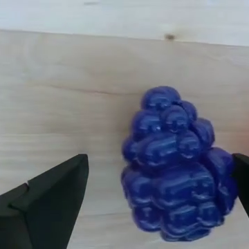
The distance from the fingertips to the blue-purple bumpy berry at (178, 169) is 2 centimeters.
